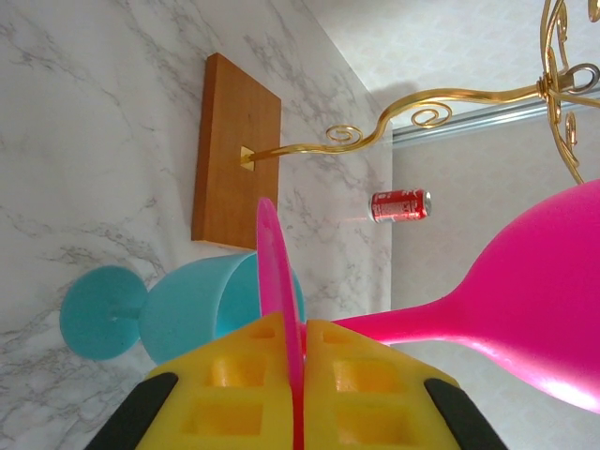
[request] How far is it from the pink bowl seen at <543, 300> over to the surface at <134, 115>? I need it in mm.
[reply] 345
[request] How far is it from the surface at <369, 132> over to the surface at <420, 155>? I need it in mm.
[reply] 209
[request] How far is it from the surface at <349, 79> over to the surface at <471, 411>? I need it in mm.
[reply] 776
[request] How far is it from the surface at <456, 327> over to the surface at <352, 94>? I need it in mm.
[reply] 727
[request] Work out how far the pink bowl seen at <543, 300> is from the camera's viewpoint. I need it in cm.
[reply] 9
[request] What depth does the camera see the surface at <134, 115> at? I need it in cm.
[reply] 34
